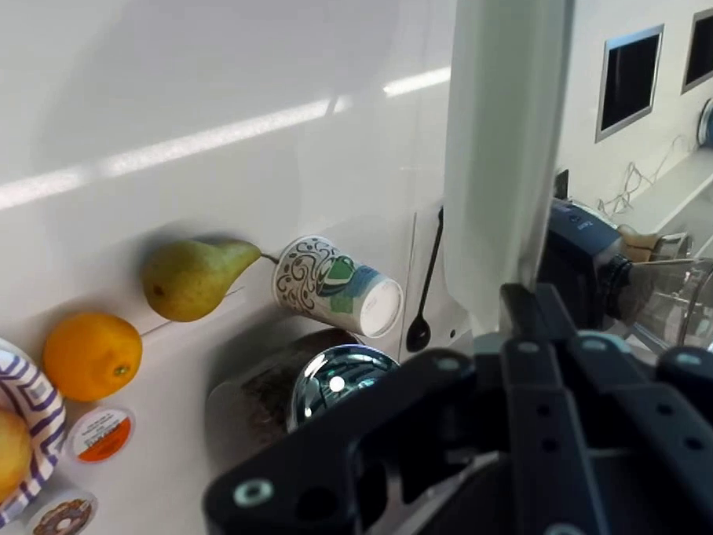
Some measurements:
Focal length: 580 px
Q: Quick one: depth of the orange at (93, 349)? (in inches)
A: That's 16.5 in.
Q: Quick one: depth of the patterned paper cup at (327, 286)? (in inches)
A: That's 22.0 in.
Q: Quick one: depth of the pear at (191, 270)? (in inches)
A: That's 18.1 in.
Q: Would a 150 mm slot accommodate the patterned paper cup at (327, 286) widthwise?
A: yes
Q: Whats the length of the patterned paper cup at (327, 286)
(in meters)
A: I'd say 0.135 m.
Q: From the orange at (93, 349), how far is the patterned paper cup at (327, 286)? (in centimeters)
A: 20.5 cm
